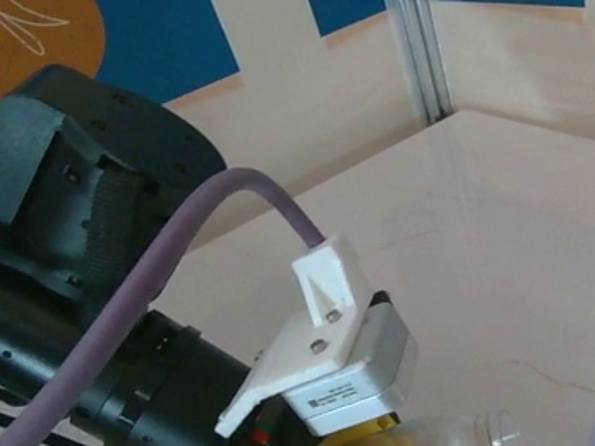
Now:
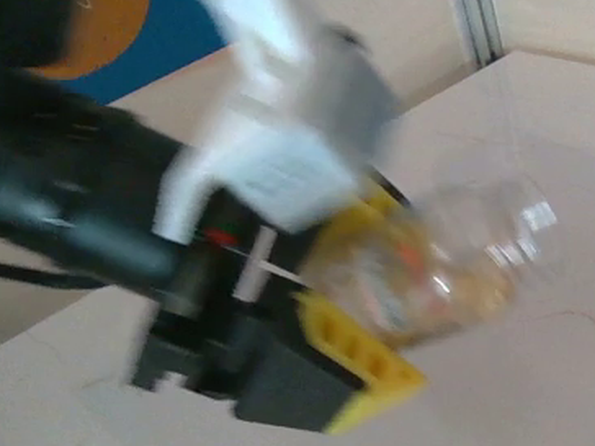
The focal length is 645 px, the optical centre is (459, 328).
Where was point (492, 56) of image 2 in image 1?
[442, 113]
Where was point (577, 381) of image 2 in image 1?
[522, 429]
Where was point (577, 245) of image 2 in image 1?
[522, 298]
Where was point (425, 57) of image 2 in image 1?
[377, 113]
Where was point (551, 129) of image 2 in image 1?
[498, 186]
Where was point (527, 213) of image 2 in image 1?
moved
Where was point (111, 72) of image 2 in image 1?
hidden
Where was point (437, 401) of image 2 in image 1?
out of view
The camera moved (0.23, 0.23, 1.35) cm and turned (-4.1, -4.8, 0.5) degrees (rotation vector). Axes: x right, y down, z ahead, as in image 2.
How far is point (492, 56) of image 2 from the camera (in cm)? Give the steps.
Match in image 1: (442, 113)
Lens distortion: small
Without the rotation = (442, 113) rotated by (4.1, 4.8, -0.5) degrees = (494, 60)
Shift in y = 60 - 56 = 4 px, too small to triangulate
Depth by eye ≈ 84.0 cm
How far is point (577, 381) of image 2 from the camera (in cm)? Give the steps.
Match in image 1: (522, 429)
Lens distortion: small
Without the rotation = (522, 429) rotated by (4.1, 4.8, -0.5) degrees = (577, 382)
Shift in y = 382 - 381 = 1 px, too small to triangulate
Depth by eye ≈ 37.4 cm
